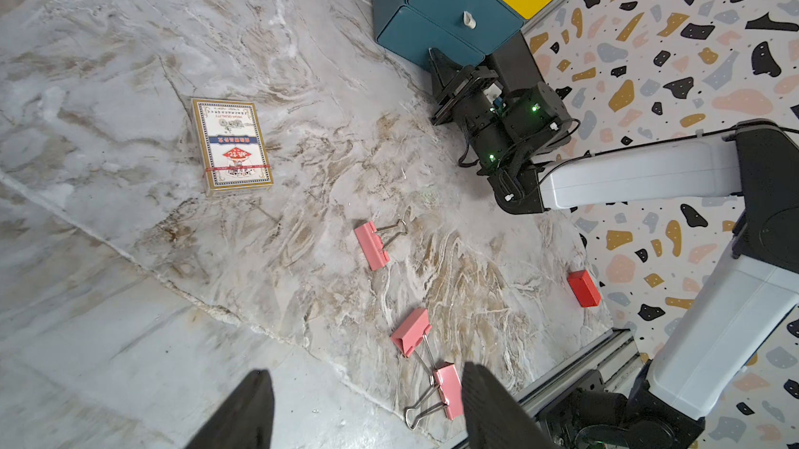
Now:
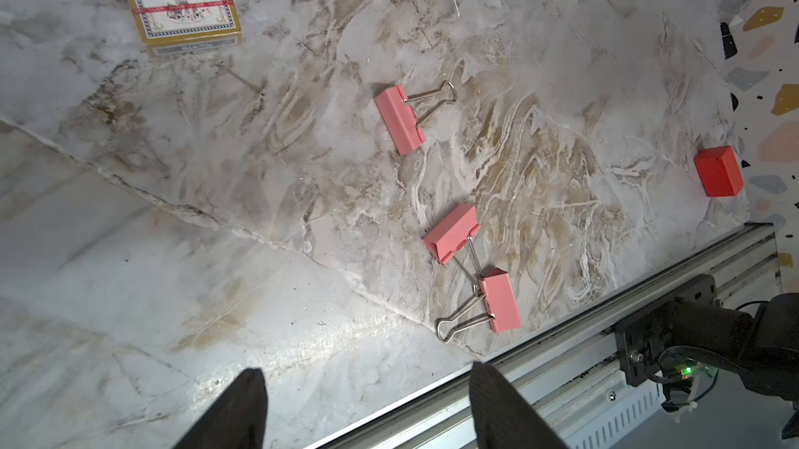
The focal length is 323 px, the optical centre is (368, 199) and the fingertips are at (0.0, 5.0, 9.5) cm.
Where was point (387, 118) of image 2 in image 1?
[363, 243]
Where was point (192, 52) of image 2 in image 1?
[235, 194]
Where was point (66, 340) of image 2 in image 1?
[104, 427]
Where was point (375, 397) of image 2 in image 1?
out of view
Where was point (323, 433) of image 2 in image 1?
out of view
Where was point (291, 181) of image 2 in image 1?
[296, 288]
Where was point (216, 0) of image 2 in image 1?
[259, 164]
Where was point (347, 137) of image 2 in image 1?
[336, 256]
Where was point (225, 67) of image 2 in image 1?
[255, 205]
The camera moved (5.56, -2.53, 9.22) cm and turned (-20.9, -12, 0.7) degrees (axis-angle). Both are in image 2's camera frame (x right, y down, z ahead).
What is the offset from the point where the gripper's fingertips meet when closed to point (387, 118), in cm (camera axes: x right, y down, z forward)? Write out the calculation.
Same point in image 1: (363, 243)
Lens distortion: small
Corrected for the turn = (363, 243) rotated by (20.9, 12, -0.7) degrees = (433, 122)
Shift in x = 433 - 387 = 46 px
Pixels from centre = 433 - 368 = 65 px
Depth = (focal length * move right - pixels from centre * move ahead) / shift = (323 * 5.56 - 65 * 9.22) / 46 = (1795.88 - 599.3) / 46 = 1196.58 / 46 = 26.0 cm
Right of the camera ~ 1.5 cm
Down from the camera ~ -6.2 cm
From the fingertips = (right, down, depth) - fingertips = (1.5, -6.2, 26.0) - (0.0, 5.0, 9.5) = (1.5, -11.2, 16.5) cm
Would the fingertips close on that exact spot? no
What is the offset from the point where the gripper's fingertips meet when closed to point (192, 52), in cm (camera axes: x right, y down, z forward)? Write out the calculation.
Same point in image 1: (235, 194)
Lens distortion: small
Corrected for the turn = (235, 194) rotated by (20.9, 12, -0.7) degrees = (302, 75)
Shift in x = 302 - 192 = 110 px
Pixels from centre = 302 - 368 = -66 px
Depth = (focal length * move right - pixels from centre * move ahead) / shift = (323 * 5.56 - (-66) * 9.22) / 110 = (1795.88 - (-608.52)) / 110 = 2404.4 / 110 = 21.9 cm
Right of the camera ~ -12.0 cm
Down from the camera ~ -9.4 cm
From the fingertips = (right, down, depth) - fingertips = (-12.0, -9.4, 21.9) - (0.0, 5.0, 9.5) = (-12.0, -14.4, 12.4) cm
Would the fingertips close on that exact spot? no
